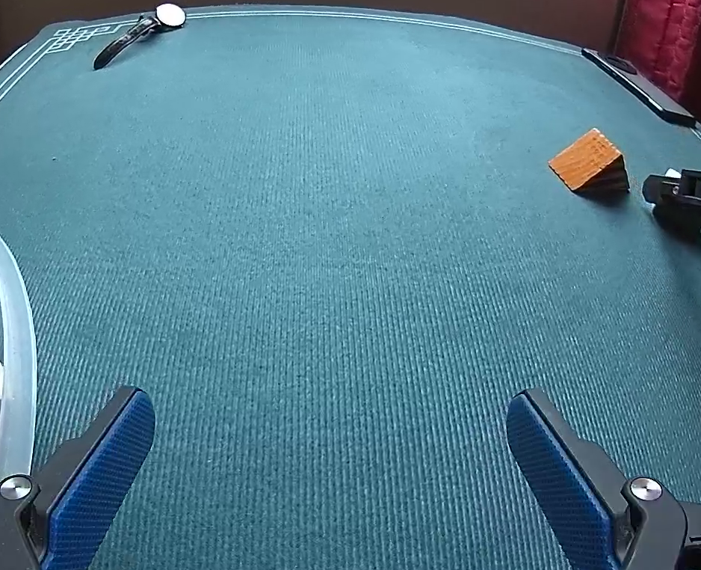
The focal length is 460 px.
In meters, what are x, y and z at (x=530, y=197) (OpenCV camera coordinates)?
(0.104, -0.049, 0.247)

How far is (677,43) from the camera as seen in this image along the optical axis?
43.7cm

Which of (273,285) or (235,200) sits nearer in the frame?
(273,285)

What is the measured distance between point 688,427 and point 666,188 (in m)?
0.16

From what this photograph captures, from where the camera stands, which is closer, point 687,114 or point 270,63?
point 270,63

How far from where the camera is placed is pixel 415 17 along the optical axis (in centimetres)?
45.4

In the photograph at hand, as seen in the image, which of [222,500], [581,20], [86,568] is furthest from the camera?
[581,20]

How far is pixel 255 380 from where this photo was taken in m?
0.16

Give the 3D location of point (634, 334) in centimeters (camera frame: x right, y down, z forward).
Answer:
(13.7, 2.6, 19.0)

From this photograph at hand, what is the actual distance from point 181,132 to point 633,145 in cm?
35.4

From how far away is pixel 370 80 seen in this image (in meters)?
0.32

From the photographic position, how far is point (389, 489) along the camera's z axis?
0.14 m

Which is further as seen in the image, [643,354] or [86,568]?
[643,354]

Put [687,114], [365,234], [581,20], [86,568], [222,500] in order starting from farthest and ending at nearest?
[581,20], [687,114], [365,234], [222,500], [86,568]

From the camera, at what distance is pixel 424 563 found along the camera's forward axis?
12.2 centimetres

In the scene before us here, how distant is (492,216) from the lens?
0.755ft

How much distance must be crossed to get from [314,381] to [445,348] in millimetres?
53

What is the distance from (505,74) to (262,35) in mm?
226

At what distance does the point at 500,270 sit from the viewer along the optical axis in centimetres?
20.6

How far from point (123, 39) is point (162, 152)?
181mm

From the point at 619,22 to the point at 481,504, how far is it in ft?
2.41

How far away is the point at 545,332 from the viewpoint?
0.608 feet

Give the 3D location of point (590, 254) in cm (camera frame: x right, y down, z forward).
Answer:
(12.9, -1.5, 22.2)
